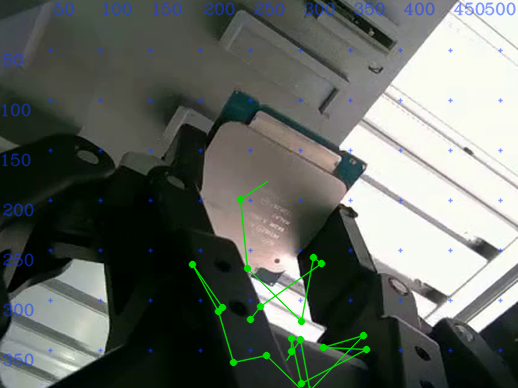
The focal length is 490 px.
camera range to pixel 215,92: 22.1 cm.
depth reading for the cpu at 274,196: 14.1 cm.
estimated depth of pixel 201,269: 8.1 cm.
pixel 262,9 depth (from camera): 20.6 cm.
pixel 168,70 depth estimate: 21.7 cm.
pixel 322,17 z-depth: 18.5 cm.
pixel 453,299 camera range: 29.1 cm.
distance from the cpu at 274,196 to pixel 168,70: 10.5 cm.
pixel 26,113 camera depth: 21.7 cm.
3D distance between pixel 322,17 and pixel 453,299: 19.0 cm.
